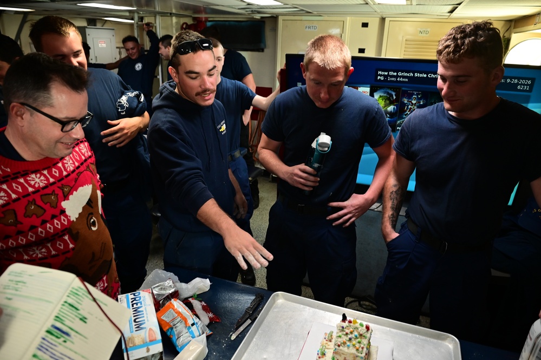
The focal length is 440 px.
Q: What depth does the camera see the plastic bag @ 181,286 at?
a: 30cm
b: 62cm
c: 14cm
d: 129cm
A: d
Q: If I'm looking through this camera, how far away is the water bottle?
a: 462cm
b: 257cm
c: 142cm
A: c
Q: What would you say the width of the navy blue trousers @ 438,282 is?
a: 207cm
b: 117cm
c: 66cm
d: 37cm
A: d
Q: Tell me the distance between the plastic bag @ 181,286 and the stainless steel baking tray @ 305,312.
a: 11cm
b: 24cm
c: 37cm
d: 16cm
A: c
